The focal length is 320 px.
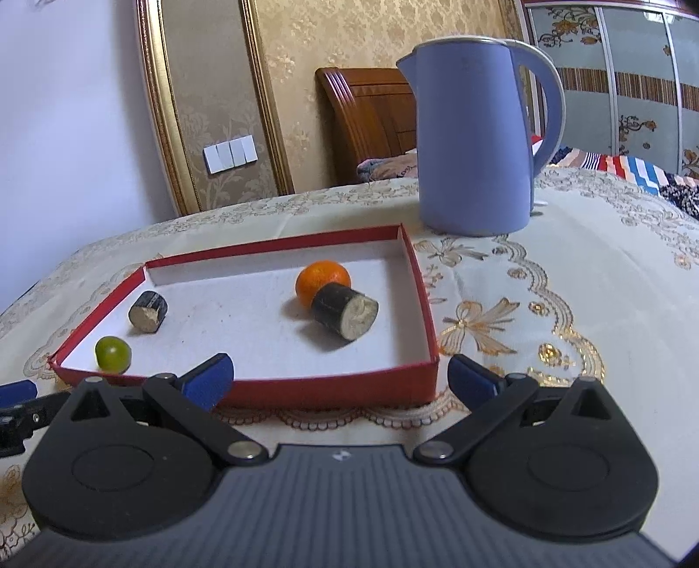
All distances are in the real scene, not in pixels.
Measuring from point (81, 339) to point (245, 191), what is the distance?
85.7cm

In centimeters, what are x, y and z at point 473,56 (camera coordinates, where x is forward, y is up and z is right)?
(26.2, 23.0, 13.9)

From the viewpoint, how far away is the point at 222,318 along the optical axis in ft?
0.92

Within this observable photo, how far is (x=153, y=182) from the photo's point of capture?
2.948 ft

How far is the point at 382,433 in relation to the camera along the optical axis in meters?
0.16

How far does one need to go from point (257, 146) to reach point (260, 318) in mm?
898

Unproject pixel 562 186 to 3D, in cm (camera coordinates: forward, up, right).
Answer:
(45.3, 15.6, 38.5)

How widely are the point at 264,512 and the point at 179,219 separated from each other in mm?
739

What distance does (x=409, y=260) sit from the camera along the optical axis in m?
0.28

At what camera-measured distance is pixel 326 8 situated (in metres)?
1.01

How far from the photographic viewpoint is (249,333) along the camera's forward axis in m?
0.25

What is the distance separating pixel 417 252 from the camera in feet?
1.08

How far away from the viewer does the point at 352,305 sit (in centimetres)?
21.4

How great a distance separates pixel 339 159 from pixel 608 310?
1.15 m

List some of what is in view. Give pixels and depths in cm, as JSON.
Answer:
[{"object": "blue kettle", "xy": [478, 136], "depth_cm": 30.2}]

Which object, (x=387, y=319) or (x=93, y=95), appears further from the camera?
(x=93, y=95)

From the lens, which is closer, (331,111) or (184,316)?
(184,316)
